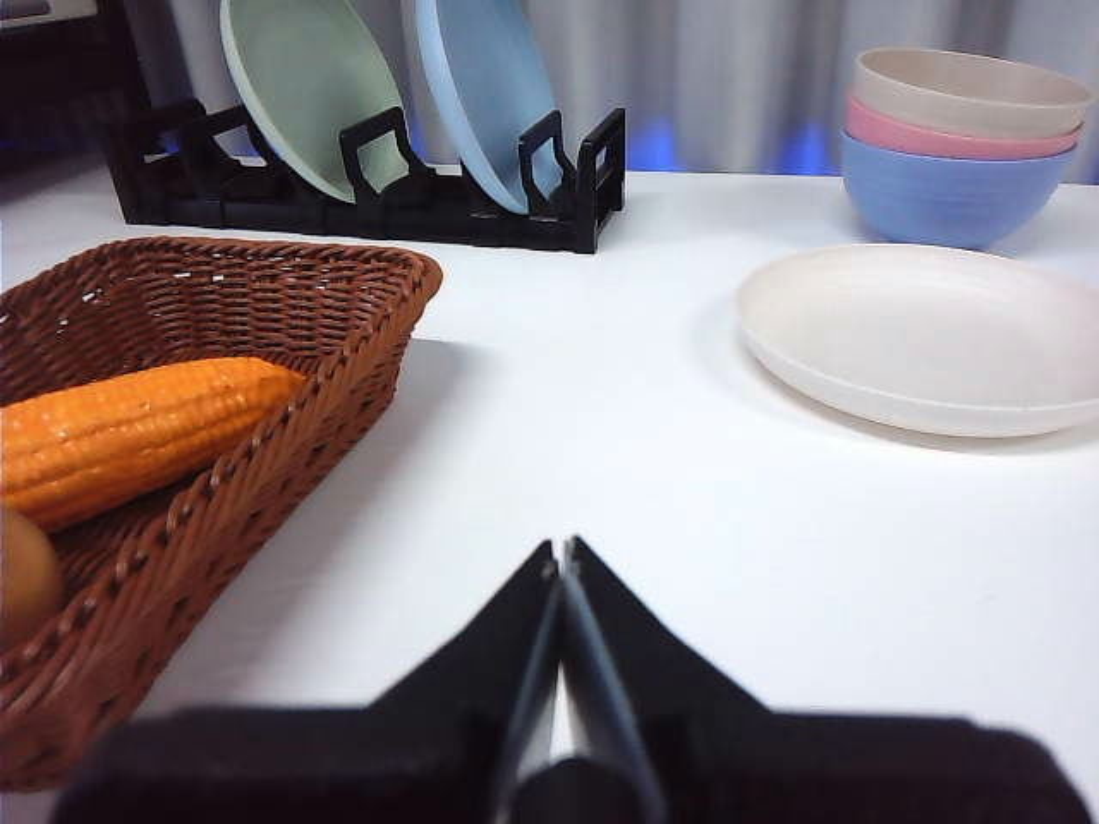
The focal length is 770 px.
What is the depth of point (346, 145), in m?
0.591
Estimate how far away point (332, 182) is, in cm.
60.2
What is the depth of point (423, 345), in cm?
45.5
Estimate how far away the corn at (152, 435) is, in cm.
30.9
